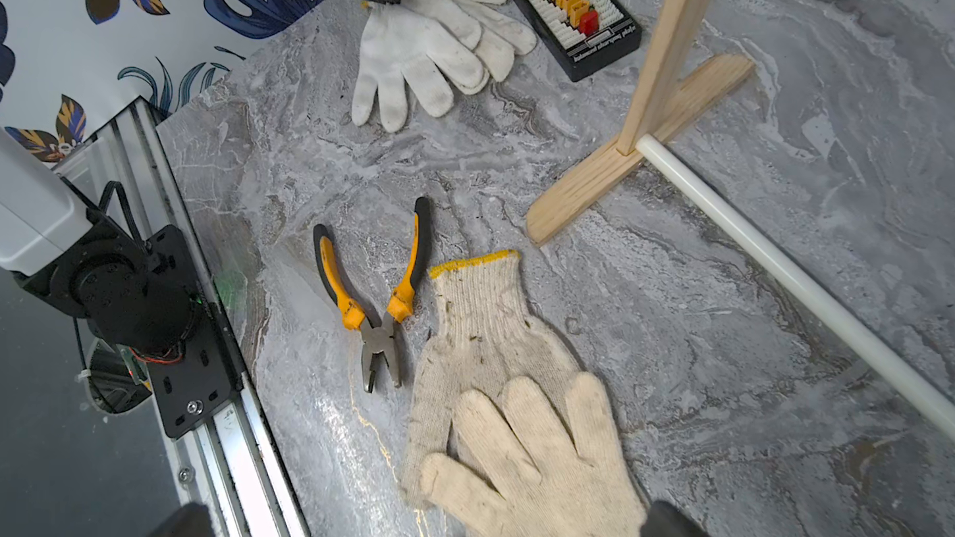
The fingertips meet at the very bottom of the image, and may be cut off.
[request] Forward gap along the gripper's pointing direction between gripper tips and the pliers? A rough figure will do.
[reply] about 238 mm
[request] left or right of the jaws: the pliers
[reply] left
